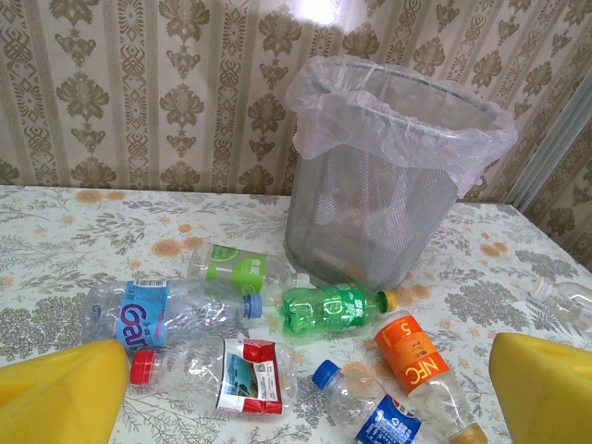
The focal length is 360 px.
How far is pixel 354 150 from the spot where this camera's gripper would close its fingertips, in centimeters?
31.4

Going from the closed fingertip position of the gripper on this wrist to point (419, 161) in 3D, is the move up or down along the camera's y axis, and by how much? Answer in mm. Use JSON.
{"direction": "up", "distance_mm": 98}

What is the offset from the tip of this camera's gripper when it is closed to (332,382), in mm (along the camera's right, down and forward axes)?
(34, 137, 290)

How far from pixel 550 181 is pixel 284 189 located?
0.674 meters

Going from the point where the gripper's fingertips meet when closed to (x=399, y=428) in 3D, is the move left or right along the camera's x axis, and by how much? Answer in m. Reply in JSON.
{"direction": "right", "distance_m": 0.093}

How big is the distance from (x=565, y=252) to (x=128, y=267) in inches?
34.49

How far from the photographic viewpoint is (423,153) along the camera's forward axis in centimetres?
36.6

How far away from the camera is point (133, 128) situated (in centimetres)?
58.1

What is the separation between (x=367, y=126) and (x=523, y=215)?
800 millimetres

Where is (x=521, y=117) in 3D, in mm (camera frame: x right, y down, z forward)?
(500, -236, 804)

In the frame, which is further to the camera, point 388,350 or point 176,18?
point 176,18

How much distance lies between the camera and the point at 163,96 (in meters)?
0.565

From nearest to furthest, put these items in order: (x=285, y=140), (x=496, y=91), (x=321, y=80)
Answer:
(x=321, y=80) → (x=285, y=140) → (x=496, y=91)

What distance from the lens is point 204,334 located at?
425 millimetres

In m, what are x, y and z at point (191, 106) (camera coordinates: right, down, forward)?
(-0.177, -0.189, 0.587)

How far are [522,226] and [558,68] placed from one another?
34.4 centimetres

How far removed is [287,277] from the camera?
0.485m

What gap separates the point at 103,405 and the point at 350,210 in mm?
379

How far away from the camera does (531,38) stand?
684mm

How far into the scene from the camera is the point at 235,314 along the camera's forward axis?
43.8 cm

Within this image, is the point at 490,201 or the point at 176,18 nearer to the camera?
the point at 176,18

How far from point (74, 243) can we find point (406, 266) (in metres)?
0.479

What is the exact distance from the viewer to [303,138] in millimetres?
426

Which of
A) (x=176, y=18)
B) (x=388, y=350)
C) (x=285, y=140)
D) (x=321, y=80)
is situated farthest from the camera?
(x=285, y=140)

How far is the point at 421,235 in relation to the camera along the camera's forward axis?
47.4 cm

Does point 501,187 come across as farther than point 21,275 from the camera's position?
Yes

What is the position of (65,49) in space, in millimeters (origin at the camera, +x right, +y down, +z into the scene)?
(-322, -238, 490)
